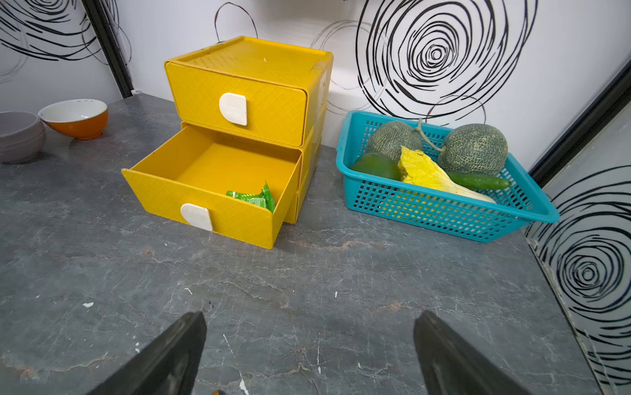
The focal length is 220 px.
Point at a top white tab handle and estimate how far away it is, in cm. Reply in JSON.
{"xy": [233, 102], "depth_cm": 27.5}
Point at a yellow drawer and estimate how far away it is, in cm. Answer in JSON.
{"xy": [250, 87], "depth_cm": 26.7}
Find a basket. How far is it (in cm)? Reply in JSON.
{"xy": [465, 217], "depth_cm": 37.3}
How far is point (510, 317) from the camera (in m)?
0.324
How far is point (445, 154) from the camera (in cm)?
46.3
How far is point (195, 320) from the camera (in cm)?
8.8
